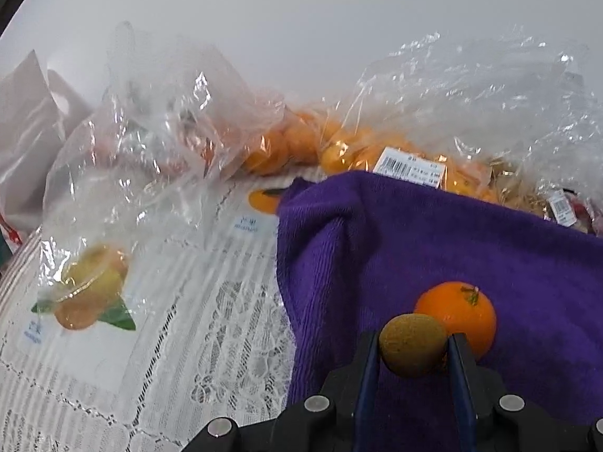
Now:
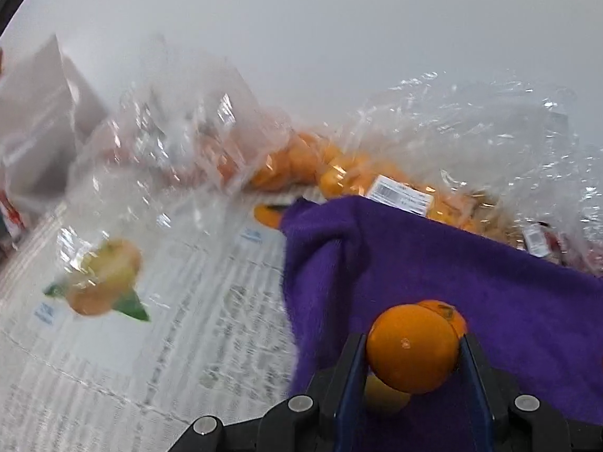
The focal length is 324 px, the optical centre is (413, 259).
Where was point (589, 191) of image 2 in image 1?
out of view
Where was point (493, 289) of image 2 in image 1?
[519, 265]
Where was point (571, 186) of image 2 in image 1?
[594, 149]
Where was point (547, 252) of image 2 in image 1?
[574, 220]
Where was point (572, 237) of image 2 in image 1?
[599, 203]
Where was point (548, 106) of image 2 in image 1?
[563, 60]
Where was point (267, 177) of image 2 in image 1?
[262, 160]
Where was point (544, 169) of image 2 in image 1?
[564, 131]
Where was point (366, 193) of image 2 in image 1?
[373, 167]
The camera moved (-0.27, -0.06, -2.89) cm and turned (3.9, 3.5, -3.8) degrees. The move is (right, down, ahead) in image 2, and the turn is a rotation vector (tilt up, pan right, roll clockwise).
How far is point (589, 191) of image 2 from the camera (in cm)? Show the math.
Same point in image 1: out of view, so can't triangulate
Depth by eye ≈ 36.1 cm
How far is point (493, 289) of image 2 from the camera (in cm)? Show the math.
Same point in image 1: (519, 265)
Lens distortion: small
Corrected for the turn = (519, 265) rotated by (-3.9, -3.5, 3.8) degrees = (497, 293)
Disparity in x = 497 - 493 = 4 px, too small to triangulate
Depth by eye ≈ 28.5 cm
